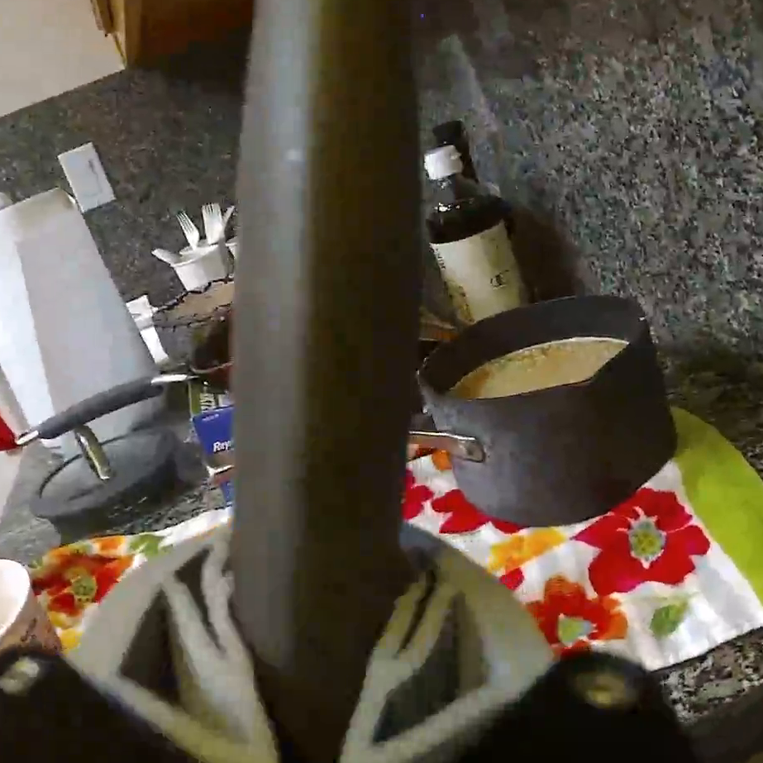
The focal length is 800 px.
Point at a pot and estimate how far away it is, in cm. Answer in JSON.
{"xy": [565, 450], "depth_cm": 45.2}
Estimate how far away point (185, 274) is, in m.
1.333
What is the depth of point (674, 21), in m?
0.480
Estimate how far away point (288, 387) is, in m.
0.069
